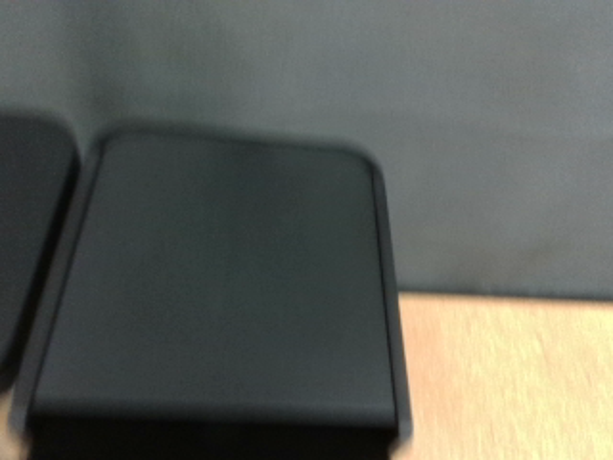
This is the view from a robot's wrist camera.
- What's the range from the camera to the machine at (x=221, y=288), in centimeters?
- approximately 20 cm
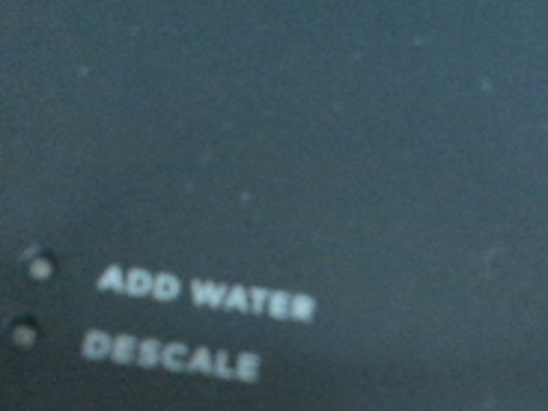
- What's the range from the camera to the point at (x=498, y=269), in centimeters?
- approximately 7 cm
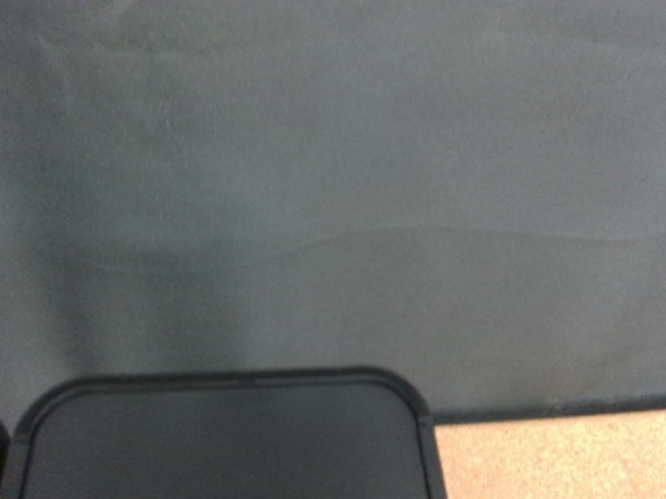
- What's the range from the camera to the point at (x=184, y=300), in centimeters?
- approximately 37 cm
